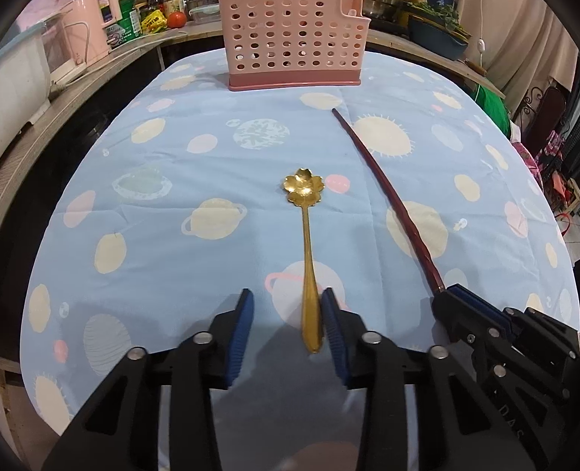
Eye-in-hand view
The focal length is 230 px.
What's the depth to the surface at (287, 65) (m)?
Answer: 0.231 m
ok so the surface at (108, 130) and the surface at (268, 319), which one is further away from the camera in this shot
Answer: the surface at (108, 130)
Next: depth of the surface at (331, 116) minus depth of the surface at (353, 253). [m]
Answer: 0.073 m
